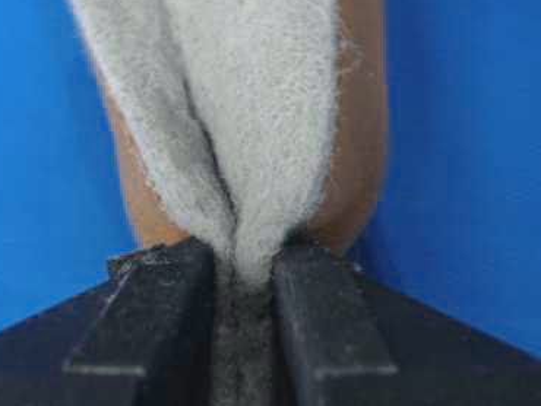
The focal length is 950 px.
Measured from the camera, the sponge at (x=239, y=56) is 6.1 in away.
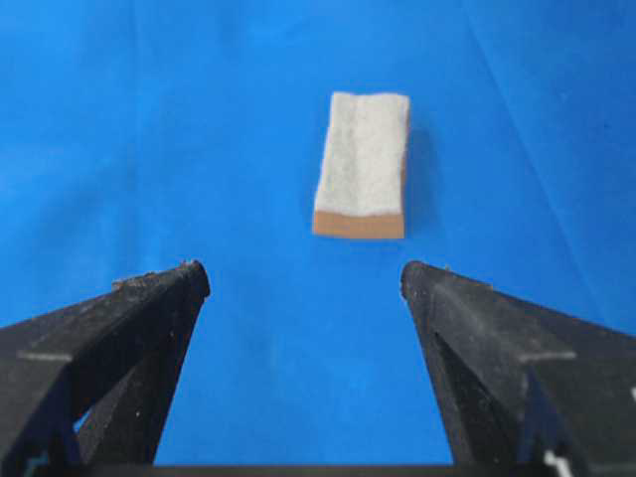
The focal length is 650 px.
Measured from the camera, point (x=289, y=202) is 17.3 in away.
